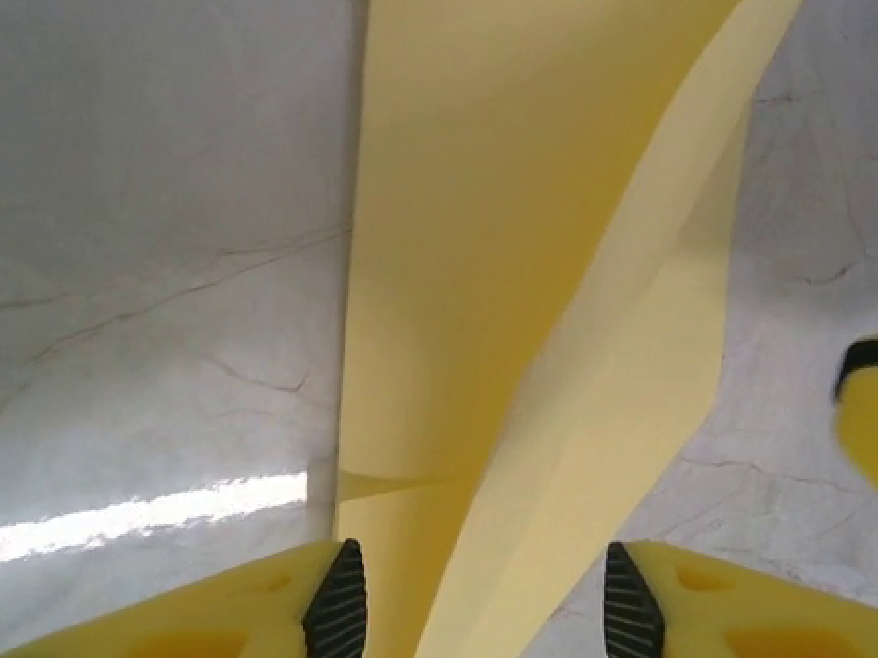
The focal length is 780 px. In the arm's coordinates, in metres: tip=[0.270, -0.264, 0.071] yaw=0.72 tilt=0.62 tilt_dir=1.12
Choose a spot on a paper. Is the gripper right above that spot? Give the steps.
Paper: pixel (564, 67)
Where the gripper would land: (316, 433)
Gap right in the picture ≈ 0.051 m
Gap up in the picture ≈ 0.063 m
Picture right, in the arm's axes = (cos(yaw), sin(yaw)) = (cos(0.72), sin(0.72)) = (0.752, 0.659)
Picture up, in the arm's axes = (-sin(yaw), cos(yaw)) = (-0.659, 0.752)
Move = gap right * picture right + gap up * picture up = 0.051 * (0.752, 0.659) + 0.063 * (-0.659, 0.752) = (-0.003, 0.081) m
Target = tip + move = (0.270, -0.264) + (-0.003, 0.081) = (0.267, -0.183) m
Length of the move = sqrt((-0.003)^2 + 0.081^2) = 0.081 m
Lined up (within 0.02 m)? 0.081 >= 0.02, so no
